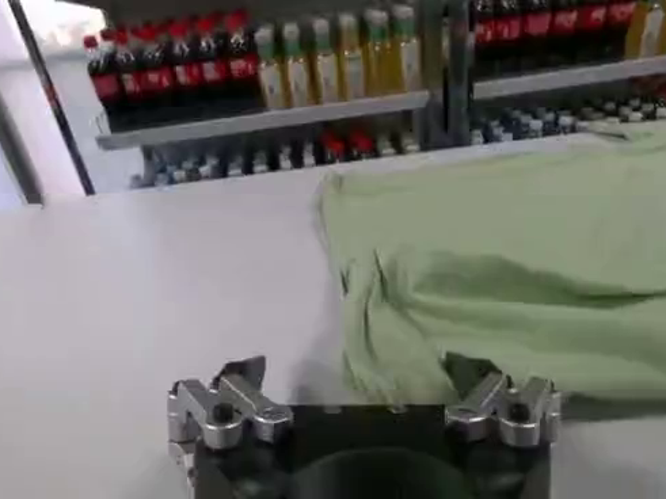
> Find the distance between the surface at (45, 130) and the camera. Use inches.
I'd say 69.5 inches.
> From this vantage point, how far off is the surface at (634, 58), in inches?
About 46.9 inches from the camera.
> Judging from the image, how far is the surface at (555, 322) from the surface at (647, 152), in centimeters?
Best guess: 32.0 centimeters.
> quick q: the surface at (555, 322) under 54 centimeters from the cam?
Yes.
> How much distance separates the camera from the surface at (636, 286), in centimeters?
27.9 centimeters.
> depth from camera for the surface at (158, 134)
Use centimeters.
Looks like 117.1 centimeters.
